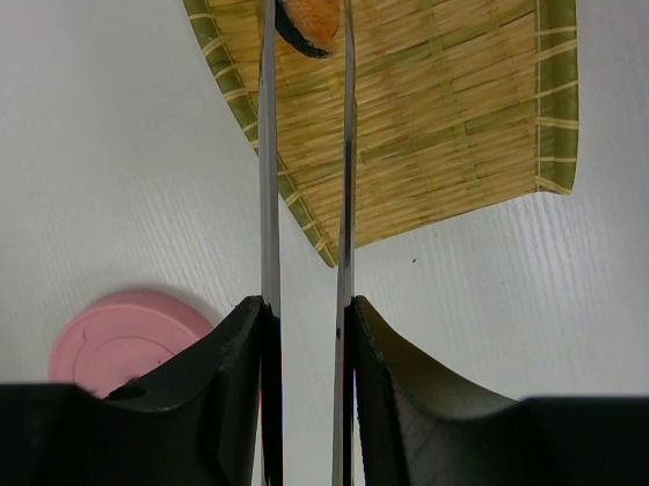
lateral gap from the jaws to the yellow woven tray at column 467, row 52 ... Right: 8cm.
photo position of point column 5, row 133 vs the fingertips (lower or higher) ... Higher.
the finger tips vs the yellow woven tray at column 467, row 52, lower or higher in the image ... Lower.
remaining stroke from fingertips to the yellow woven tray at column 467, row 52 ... 13cm.
